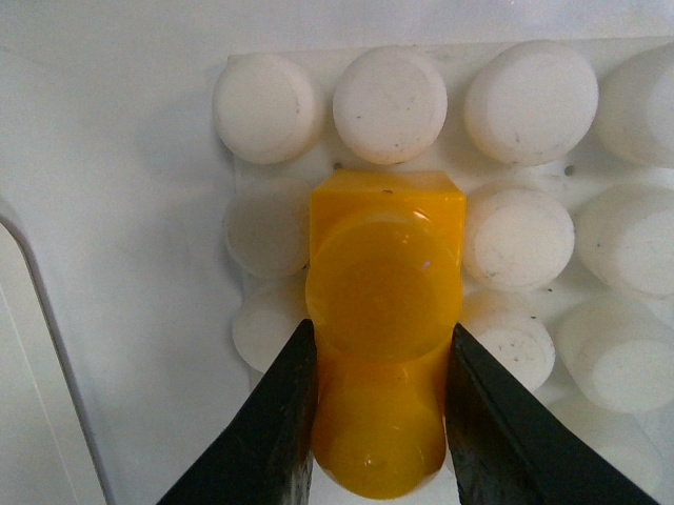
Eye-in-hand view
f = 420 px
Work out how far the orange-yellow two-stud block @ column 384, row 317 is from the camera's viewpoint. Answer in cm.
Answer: It's 7.6 centimetres away.
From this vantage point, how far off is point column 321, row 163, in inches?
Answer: Depth: 4.8 inches.
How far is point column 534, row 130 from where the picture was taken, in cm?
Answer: Maybe 9.6 centimetres.
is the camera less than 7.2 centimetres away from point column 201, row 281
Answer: no
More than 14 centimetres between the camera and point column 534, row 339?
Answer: no
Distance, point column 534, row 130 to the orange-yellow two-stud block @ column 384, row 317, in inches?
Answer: Somewhere around 2.3 inches.
